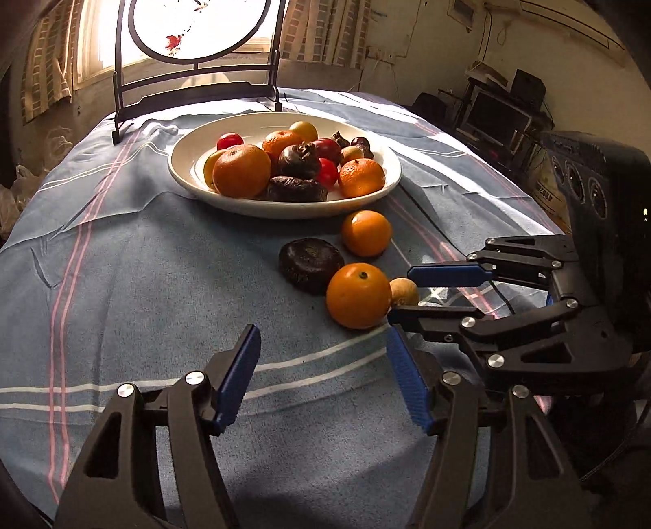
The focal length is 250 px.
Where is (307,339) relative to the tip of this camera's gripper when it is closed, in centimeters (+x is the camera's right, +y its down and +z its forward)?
(-0.9, 0.7, 1.0)

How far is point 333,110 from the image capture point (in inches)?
20.45

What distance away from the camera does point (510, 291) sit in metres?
0.182

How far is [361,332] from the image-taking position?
0.484 feet

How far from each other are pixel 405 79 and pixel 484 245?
149.2 centimetres

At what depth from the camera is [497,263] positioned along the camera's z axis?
0.137 metres

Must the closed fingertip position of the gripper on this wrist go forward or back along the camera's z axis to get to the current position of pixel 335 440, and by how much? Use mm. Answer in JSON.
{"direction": "back", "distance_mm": 33}

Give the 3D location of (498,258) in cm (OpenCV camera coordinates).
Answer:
(11.6, -0.6, 13.6)

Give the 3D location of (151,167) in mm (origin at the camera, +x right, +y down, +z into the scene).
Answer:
(-193, -113, 216)

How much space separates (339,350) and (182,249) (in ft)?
0.438

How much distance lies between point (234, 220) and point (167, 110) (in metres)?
0.481

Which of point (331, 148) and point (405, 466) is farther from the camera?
point (331, 148)

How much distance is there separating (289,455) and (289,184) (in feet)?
0.549

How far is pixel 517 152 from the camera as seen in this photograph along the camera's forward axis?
1009 mm

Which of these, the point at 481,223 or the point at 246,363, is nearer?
the point at 246,363

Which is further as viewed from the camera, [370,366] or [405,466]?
[370,366]

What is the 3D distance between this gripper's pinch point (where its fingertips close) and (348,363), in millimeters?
25

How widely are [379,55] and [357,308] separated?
1.515 meters

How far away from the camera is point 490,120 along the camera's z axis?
1.110 metres

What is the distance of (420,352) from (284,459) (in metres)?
0.078

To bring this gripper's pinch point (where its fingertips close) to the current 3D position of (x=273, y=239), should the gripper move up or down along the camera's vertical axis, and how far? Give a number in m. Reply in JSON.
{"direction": "up", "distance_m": 0.056}

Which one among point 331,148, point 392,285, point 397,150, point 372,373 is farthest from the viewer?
point 397,150

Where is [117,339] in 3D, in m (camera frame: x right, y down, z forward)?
(-0.128, 0.045, 0.112)

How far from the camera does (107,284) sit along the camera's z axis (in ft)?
0.440

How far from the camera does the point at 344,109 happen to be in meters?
0.547

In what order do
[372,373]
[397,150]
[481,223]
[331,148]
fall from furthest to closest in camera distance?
1. [397,150]
2. [481,223]
3. [331,148]
4. [372,373]

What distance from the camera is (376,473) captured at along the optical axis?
0.078 meters
